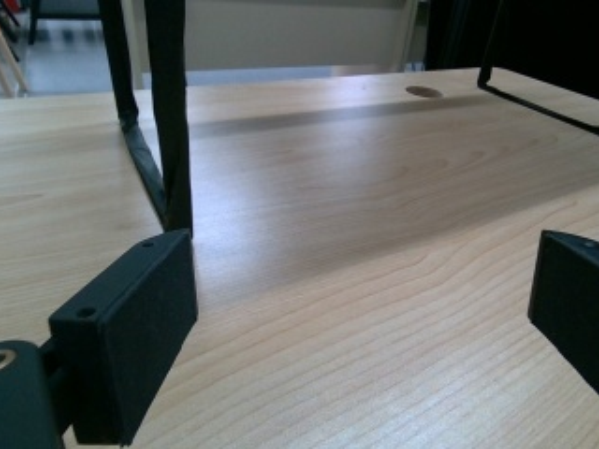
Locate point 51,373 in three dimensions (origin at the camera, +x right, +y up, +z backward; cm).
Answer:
(-3.9, -2.4, -6.7)

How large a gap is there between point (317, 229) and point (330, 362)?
0.104 m

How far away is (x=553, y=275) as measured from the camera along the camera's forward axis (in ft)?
0.288

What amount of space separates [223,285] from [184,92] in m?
0.097

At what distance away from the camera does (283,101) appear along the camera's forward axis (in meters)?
0.482

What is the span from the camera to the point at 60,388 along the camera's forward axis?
0.064m

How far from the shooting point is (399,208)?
29.3cm

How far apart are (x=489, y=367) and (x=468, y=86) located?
21.51 inches

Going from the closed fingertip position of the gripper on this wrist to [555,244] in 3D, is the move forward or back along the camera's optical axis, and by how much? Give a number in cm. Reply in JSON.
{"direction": "back", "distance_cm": 2.5}

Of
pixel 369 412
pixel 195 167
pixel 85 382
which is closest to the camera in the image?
pixel 85 382

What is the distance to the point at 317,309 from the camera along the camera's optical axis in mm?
205

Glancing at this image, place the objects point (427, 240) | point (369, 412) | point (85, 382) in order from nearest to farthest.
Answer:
point (85, 382) < point (369, 412) < point (427, 240)

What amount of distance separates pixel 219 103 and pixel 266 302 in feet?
1.037

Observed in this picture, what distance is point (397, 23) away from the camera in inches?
63.27

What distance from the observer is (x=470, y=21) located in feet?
4.173

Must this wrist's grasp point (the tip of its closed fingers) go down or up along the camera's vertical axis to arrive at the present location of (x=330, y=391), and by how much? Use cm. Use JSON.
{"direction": "down", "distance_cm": 6.1}

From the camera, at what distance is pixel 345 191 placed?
310mm

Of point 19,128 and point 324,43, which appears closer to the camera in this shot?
point 19,128

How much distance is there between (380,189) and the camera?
31.5cm

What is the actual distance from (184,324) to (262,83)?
1.615 feet

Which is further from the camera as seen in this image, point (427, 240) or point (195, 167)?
point (195, 167)

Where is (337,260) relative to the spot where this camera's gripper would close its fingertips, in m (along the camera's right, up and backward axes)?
(0.006, -0.014, -0.126)

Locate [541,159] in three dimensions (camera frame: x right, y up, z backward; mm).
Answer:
(241, 64, -389)

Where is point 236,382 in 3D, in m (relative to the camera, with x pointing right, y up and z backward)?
(-0.026, -0.065, -0.169)

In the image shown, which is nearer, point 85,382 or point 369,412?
point 85,382

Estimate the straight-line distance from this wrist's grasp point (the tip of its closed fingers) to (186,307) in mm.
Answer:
48

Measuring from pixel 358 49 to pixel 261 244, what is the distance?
1581mm
